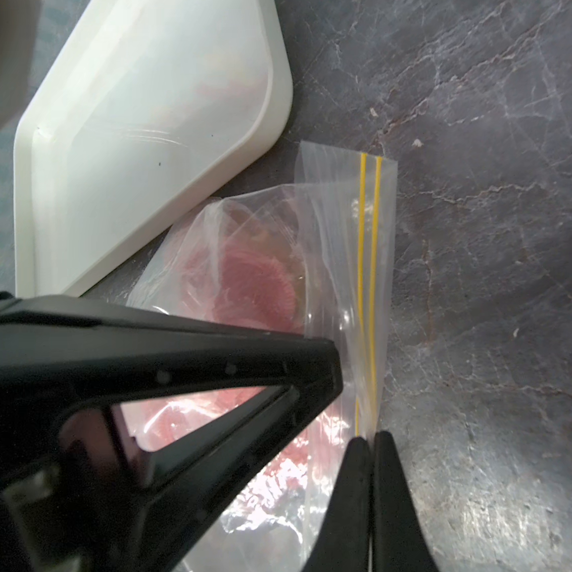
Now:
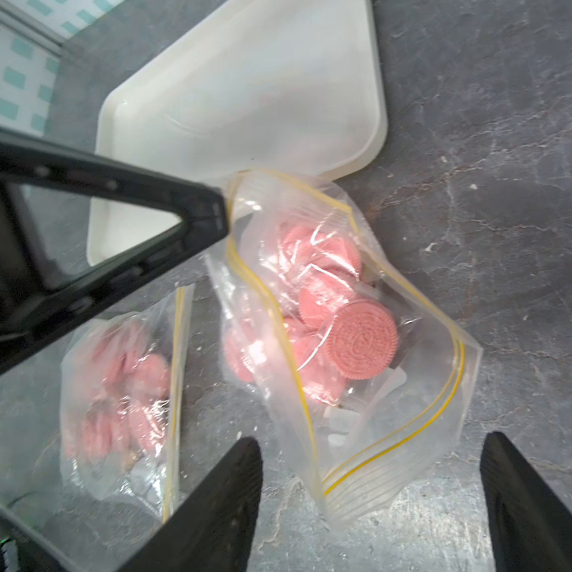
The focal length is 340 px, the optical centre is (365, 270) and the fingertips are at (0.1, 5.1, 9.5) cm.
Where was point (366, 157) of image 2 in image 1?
[266, 133]
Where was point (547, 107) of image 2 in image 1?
out of view
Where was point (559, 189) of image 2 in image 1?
[544, 119]
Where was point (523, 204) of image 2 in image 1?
[492, 155]
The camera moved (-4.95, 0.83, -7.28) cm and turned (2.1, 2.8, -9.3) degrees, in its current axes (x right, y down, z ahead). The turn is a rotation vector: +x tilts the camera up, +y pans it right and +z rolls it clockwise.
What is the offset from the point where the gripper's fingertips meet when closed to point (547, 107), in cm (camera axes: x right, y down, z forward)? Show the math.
Match in image 1: out of view, so can't triangulate
Depth by eye ≈ 21.7 cm
Right of the camera ≈ 11.7 cm
Down from the camera ≈ -9.7 cm
From the fingertips = (right, down, depth) - fingertips = (11.7, -9.7, 21.7) - (0.1, 5.1, 9.5) = (11.6, -14.8, 12.2) cm
Between the fingers? no
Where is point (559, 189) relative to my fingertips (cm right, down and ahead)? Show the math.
Match in image 1: (544, 119)
Lens distortion: small
With the camera's turn undone = (544, 119) rotated by (-2.1, -2.8, 9.3) degrees = (541, 165)
Disparity in y = 165 - 189 = -24 px
Pixels from centre = 165 - 270 = -105 px
Depth = (focal length * move down - pixels from centre * move ahead) / disparity = (340 * 0.83 - (-105) * (-7.28)) / (-24) = (282.2 - 764.4) / (-24) = -482.2 / (-24) = 20.1 cm
Right of the camera ≈ 11.5 cm
Down from the camera ≈ -4.4 cm
From the fingertips = (right, down, depth) - fingertips = (11.5, -4.4, 20.1) - (0.1, 5.1, 9.5) = (11.4, -9.5, 10.6) cm
Between the fingers? no
